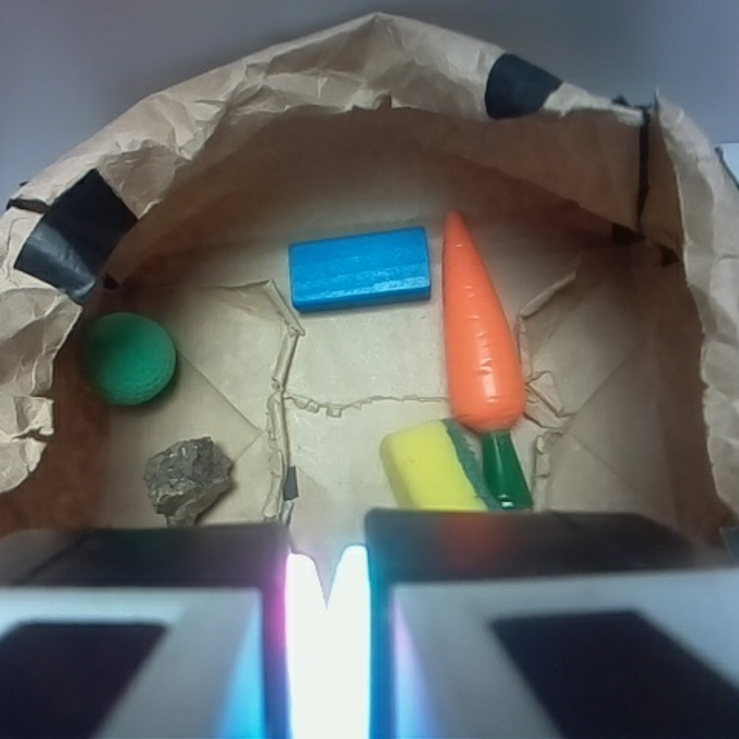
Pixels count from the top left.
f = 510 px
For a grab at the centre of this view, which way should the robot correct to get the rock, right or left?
Left

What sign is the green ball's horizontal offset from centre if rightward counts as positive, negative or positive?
Negative

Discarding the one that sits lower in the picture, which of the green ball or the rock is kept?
The green ball

